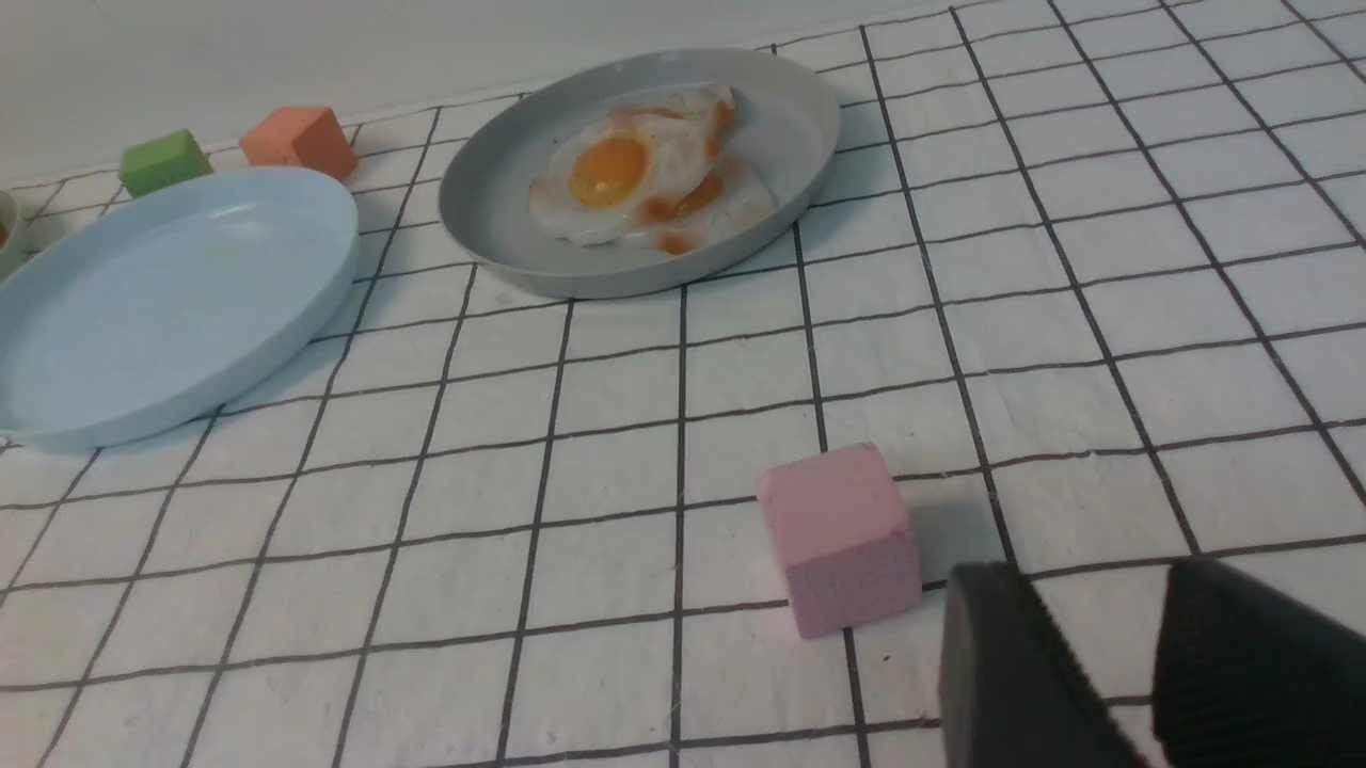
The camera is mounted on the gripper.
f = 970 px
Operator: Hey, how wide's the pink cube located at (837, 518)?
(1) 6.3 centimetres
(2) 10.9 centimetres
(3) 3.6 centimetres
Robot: 3
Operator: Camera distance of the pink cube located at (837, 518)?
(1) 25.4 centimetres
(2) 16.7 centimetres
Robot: 1
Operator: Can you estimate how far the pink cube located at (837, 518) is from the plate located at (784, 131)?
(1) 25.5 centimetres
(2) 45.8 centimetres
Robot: 1
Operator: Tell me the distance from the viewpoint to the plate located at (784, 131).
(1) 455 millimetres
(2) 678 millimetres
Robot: 1
